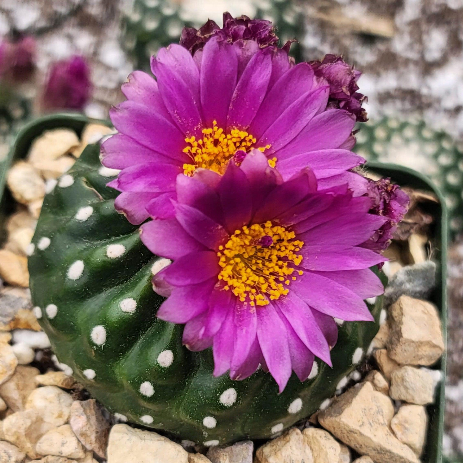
1. Tell me if the magenta flower seen at [224, 118] is beyond 80 mm from the camera. (Y/N)
Y
2. Check: the magenta flower bud seen at [68, 85] nearer than 100 mm to camera? (Y/N)
N
3. Would you say the yellow stamen cluster seen at [218, 149] sits under 200 mm away from the camera? (Y/N)
Y
4. When you look at this picture and think about how far things are from the camera, which would you say is nearer, the point at [141, 333] or the tan pebble seen at [414, 332]? Reply in plain English.
The point at [141, 333] is closer to the camera.
5. Which is the more faraway one, the white pebble seen at [31, 338] or the point at [195, 293]? Reply in plain English.
That would be the white pebble seen at [31, 338].
6. How far is the yellow stamen cluster seen at [218, 149] to the magenta flower seen at [224, 118] (millimeters)? Roughly is fine. Reply in plain English.
They're about 5 mm apart.
7. For the log: distance between the magenta flower bud seen at [68, 85] and the point at [141, 333] (millimeters)? Roughly is fine. Reply in plain English.
84 mm or so.
8. Range to the point at [200, 188] (millimeters)? Roughly is fine. Reply in plain English.
About 107 mm.
